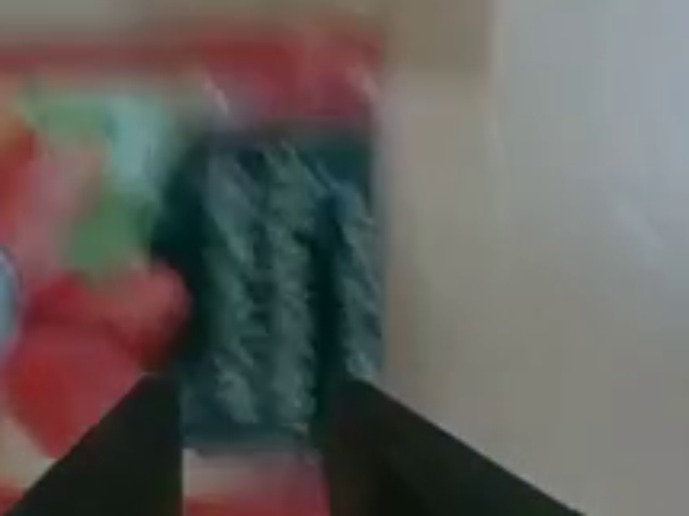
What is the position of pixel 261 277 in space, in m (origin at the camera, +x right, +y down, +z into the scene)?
(-0.011, 0.002, 0.134)

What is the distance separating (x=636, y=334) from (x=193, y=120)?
61mm

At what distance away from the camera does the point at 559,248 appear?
0.14m

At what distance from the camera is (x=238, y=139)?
5.21 inches

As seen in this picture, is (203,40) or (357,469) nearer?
(357,469)

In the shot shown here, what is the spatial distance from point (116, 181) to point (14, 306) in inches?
0.87

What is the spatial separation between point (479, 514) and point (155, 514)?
2.3 centimetres

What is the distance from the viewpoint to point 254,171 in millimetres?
133

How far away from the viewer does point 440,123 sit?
13.4cm

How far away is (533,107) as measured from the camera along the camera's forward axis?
0.13 metres

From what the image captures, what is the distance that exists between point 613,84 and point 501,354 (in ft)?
0.12

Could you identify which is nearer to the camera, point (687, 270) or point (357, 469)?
point (357, 469)

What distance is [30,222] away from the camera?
0.13 meters

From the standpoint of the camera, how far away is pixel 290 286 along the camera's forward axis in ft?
0.44

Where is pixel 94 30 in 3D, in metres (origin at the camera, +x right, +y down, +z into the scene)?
(-0.033, -0.030, 0.134)

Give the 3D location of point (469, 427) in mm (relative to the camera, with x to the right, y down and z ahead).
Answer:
(15, 22, 138)

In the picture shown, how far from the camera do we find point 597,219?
0.440ft

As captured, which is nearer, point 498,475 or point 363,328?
point 498,475

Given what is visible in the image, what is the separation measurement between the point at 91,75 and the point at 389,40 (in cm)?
3.8

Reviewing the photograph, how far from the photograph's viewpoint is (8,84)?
13.3 centimetres

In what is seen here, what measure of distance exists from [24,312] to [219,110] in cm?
3.8
